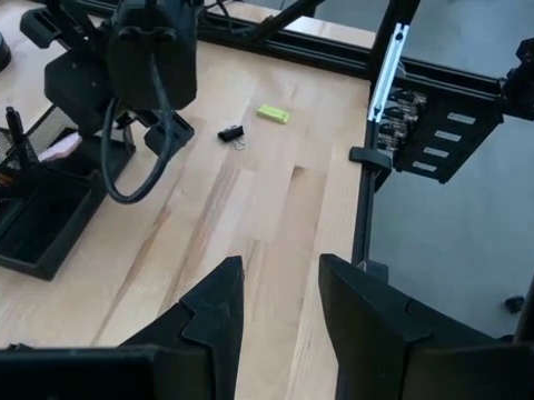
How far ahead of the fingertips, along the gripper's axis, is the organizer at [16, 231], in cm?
25.9 centimeters
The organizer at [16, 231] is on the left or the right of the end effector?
left
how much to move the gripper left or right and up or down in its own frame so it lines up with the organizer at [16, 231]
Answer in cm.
26.2 centimeters to the left / 10.6 centimeters down
